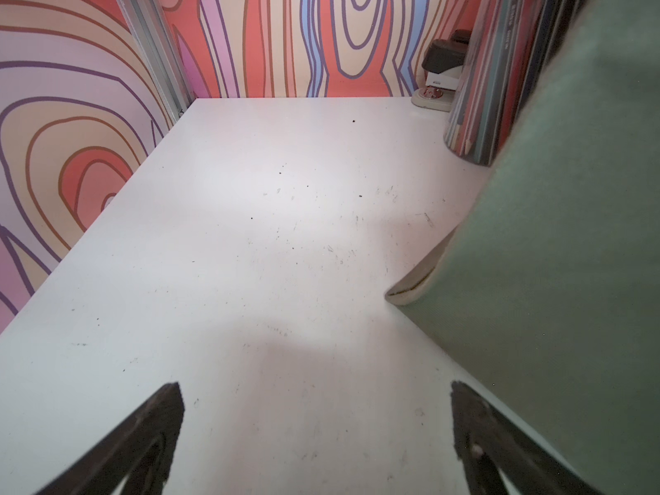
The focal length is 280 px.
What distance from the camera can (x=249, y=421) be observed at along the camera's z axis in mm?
146

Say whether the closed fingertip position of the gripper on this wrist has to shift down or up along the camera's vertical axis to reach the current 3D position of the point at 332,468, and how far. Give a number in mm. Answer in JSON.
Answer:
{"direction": "down", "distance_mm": 50}

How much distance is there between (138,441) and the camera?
0.241ft

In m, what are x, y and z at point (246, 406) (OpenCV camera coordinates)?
(-0.047, 0.082, 0.151)

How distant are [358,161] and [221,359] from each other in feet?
0.71

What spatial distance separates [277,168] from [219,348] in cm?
18.3

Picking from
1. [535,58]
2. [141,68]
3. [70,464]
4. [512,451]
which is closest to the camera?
[512,451]

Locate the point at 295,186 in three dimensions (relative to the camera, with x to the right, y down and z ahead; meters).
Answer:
(-0.035, -0.057, 0.271)

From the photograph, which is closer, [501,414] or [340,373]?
[501,414]

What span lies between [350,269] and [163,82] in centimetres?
39.1

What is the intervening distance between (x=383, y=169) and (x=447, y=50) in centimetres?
15.3

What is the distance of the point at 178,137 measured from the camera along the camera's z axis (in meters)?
0.34

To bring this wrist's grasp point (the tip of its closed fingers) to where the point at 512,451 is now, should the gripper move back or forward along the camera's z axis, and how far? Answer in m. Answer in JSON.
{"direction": "back", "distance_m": 0.029}

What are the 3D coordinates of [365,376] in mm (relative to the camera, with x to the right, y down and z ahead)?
(20, 69, 160)

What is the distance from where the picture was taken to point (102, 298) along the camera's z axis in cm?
19.7

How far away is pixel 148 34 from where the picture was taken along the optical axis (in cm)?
34.5

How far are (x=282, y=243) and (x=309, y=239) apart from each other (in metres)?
0.02

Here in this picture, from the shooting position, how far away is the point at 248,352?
17.0cm

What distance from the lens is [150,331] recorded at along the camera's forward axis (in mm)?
180

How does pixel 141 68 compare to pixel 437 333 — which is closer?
pixel 437 333

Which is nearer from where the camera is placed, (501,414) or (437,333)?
(501,414)

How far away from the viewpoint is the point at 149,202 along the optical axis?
0.868ft

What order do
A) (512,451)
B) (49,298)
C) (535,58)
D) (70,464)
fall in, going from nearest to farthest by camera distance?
(512,451) < (70,464) < (49,298) < (535,58)

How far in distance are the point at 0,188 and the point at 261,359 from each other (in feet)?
0.88

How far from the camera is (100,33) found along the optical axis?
0.968ft

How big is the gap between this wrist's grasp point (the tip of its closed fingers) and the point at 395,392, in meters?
0.08

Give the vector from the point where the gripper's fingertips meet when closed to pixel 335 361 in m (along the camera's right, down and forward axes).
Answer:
(0.009, 0.014, 0.070)
